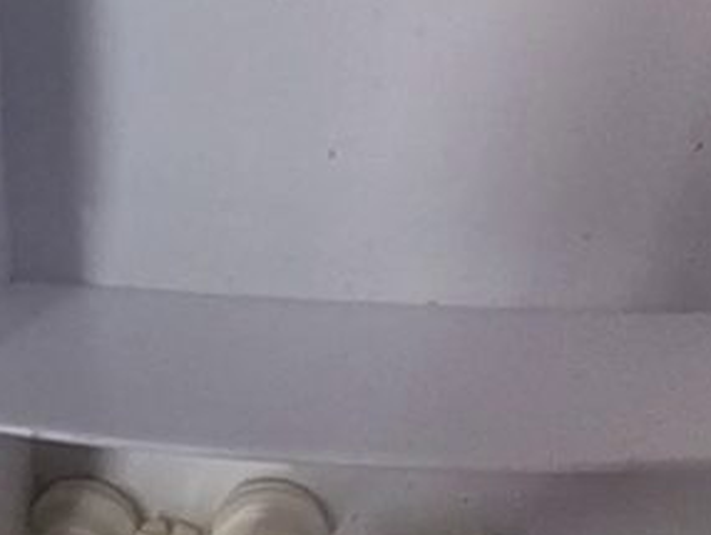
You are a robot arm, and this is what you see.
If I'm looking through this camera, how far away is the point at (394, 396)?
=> 0.084 metres
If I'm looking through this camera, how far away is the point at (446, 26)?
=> 0.090 metres
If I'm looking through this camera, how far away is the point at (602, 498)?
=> 0.116 metres
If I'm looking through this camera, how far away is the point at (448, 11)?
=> 0.089 metres
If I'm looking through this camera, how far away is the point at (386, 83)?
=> 0.092 metres
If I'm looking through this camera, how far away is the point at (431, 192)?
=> 0.097 metres
